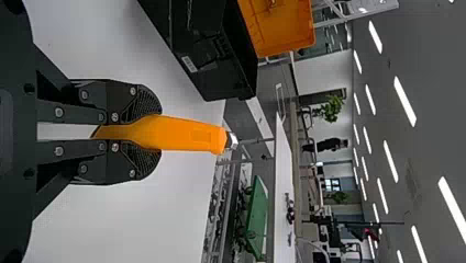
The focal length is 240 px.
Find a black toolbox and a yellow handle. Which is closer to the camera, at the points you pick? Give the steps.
Black toolbox: pixel (225, 75), depth ≈ 58.7 cm
Yellow handle: pixel (162, 133), depth ≈ 20.3 cm
Depths: 20.3 < 58.7
Closer to the camera: yellow handle
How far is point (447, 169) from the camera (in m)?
3.62
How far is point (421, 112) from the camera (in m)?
4.26
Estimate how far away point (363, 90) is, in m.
8.42
